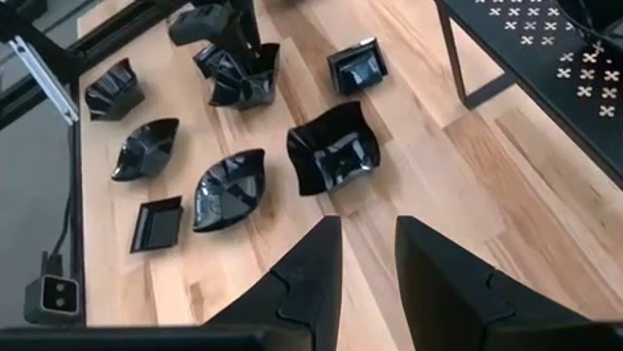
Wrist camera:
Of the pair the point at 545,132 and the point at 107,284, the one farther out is the point at 107,284.
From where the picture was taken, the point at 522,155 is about 36.6cm away.
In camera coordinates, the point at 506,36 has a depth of 25.0cm.
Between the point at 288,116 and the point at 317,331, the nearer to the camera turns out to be the point at 317,331.
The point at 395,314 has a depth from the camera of 35.5cm.
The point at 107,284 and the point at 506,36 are 48.4cm apart.
